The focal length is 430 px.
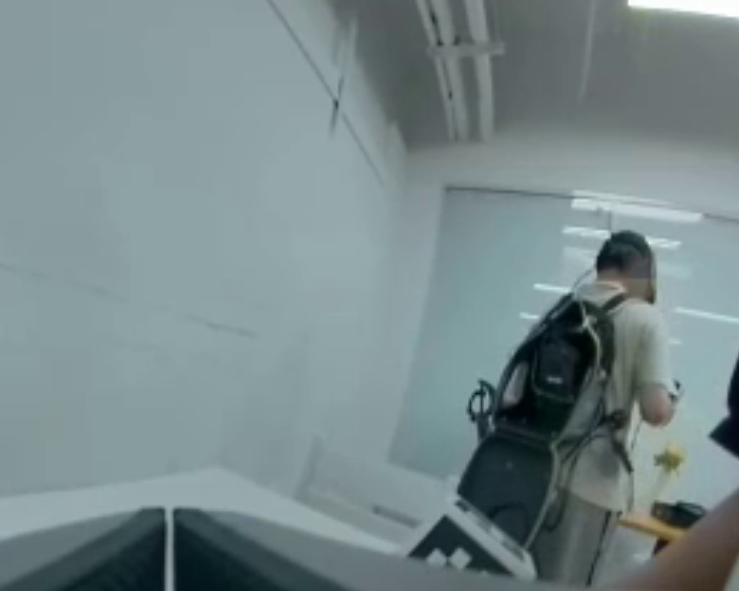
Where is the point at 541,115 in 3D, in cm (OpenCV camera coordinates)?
(114.0, -110.3, 279.0)

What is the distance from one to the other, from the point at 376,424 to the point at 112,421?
1.946 metres

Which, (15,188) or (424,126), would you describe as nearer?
(15,188)

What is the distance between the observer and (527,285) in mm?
2656

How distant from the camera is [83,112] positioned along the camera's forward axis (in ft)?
2.098

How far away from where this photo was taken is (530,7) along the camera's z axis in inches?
106.09

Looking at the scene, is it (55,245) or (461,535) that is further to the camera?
(55,245)

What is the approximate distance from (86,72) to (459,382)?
2.409 meters

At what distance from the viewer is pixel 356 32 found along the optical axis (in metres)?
1.942

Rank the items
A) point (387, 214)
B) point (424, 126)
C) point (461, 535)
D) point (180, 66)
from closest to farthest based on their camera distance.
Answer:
1. point (461, 535)
2. point (180, 66)
3. point (387, 214)
4. point (424, 126)

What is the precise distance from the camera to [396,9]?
8.250ft

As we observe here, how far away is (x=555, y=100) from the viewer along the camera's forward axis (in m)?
2.785

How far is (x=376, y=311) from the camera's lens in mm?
2553

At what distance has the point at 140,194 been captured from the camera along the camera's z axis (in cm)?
80.7

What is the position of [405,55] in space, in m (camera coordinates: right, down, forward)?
(0.321, -1.554, 2.772)

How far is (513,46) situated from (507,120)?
0.566 metres

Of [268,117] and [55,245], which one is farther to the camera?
[268,117]

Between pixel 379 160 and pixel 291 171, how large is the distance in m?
1.015

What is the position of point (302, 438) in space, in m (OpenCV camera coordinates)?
(-0.259, 0.621, 1.823)

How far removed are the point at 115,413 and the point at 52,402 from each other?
0.176 metres

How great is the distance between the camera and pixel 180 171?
919mm

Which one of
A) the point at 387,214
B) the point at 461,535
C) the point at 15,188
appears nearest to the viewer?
the point at 461,535

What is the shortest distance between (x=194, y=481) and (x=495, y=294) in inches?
89.32
